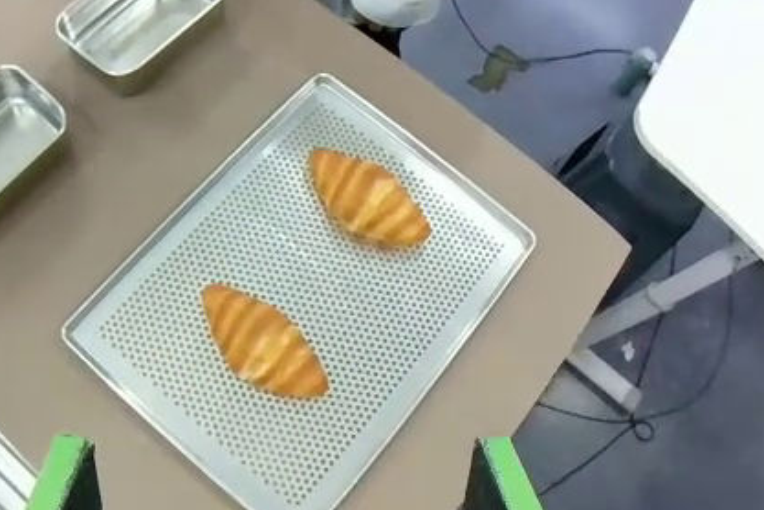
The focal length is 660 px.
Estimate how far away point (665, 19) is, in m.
2.002
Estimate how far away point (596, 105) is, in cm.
186.1
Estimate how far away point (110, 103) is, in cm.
71.6
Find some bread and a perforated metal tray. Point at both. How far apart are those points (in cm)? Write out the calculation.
Bread: at (266, 347), depth ≈ 59.1 cm
Perforated metal tray: at (383, 318), depth ≈ 65.4 cm
Difference in the image plane ≈ 11.6 cm
Depth difference = 65.4 - 59.1 = 6.3 cm
Distance = √(difference in the image plane² + depth difference²) = √(11.6² + 6.3²) = 13.2 cm
